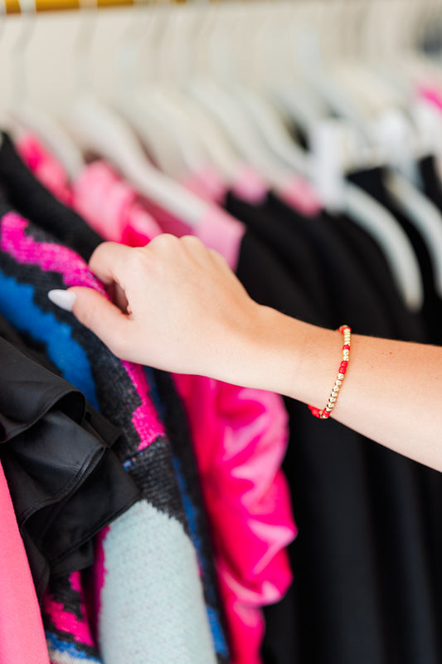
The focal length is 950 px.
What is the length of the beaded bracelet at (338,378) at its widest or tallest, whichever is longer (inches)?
2.4 in

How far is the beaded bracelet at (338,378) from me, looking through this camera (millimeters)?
593 mm

